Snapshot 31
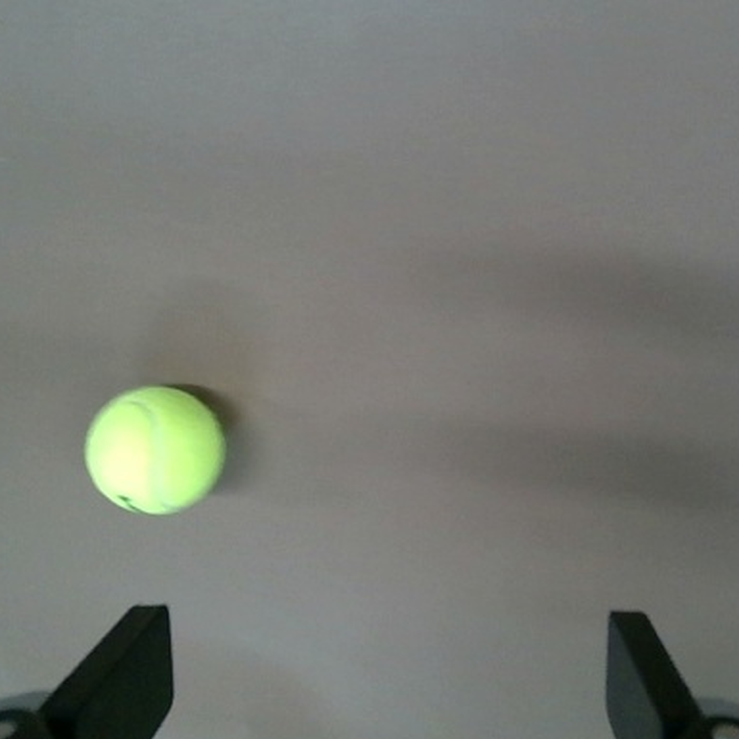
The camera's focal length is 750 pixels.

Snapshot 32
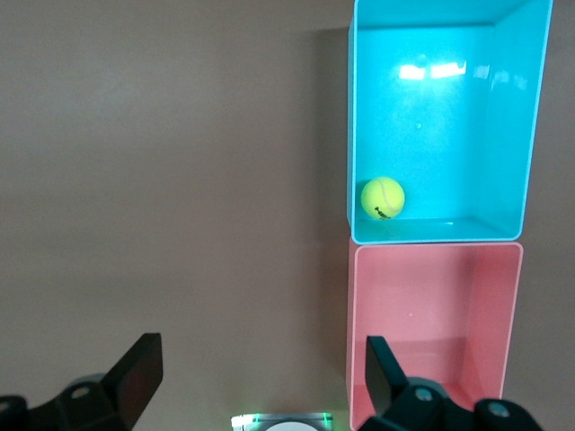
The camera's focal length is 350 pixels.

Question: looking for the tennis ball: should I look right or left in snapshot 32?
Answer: Right.

